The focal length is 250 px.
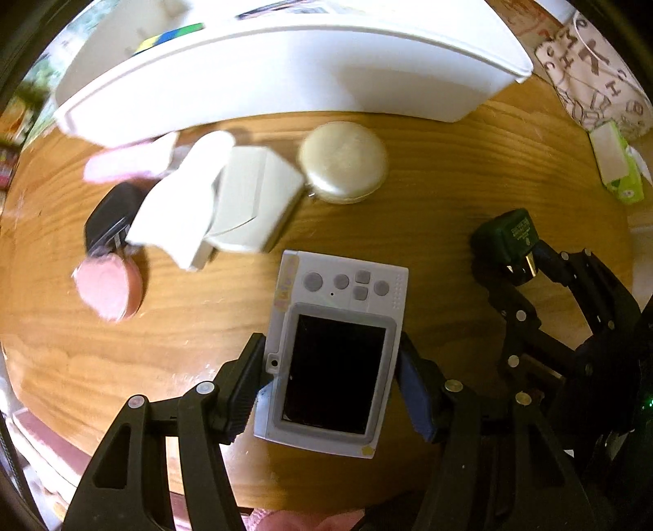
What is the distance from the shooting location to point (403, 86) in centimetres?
11.1

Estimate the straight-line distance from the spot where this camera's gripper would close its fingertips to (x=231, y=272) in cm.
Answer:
6.8

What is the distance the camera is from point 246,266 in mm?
143

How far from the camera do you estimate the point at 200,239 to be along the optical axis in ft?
0.394

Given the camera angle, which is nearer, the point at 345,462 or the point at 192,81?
the point at 192,81

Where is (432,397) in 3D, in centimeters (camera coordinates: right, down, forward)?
(3.5, 4.1, 7.0)

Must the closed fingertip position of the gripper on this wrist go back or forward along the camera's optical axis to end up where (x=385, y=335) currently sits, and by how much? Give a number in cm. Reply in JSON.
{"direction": "back", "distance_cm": 3.5}

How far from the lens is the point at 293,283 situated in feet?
0.332

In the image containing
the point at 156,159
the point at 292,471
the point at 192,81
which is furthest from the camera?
the point at 292,471

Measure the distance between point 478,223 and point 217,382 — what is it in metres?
0.180

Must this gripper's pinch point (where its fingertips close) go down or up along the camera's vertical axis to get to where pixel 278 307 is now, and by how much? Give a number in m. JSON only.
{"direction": "up", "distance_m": 0.021}

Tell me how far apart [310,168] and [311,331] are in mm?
88

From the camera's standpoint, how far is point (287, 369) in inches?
3.72

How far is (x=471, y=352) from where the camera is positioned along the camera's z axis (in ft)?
0.498

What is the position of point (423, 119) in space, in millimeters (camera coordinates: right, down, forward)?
(71, -113, 150)

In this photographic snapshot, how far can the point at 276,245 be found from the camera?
5.68 inches

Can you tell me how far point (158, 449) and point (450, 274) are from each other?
17.6cm

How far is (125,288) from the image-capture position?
12.5 centimetres

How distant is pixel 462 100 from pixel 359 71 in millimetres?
71

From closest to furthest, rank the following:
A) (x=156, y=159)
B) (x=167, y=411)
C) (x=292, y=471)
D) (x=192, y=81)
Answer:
(x=167, y=411), (x=192, y=81), (x=156, y=159), (x=292, y=471)

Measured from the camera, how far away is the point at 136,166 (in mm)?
117

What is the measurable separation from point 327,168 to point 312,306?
0.256 ft

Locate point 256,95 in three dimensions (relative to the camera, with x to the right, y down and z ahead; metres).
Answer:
(-0.041, -0.104, 0.116)

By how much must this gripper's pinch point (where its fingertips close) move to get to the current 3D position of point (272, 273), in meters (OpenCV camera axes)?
(-0.031, -0.034, 0.014)

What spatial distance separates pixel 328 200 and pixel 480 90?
0.121 metres

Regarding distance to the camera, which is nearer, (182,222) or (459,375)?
(182,222)

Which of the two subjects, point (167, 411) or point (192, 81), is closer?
point (167, 411)
